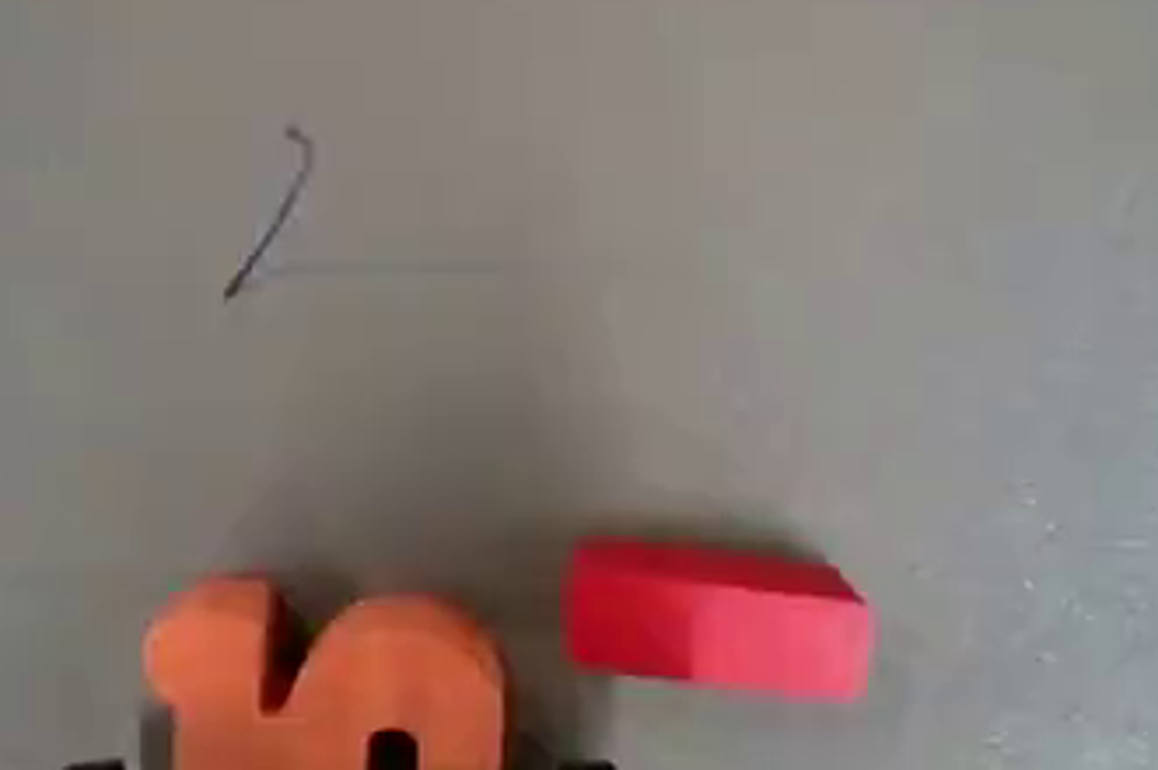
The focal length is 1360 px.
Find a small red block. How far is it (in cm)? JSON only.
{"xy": [648, 610], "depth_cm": 14.3}
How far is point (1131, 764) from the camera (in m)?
0.153
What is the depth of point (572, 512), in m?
0.153
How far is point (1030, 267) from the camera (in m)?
0.146
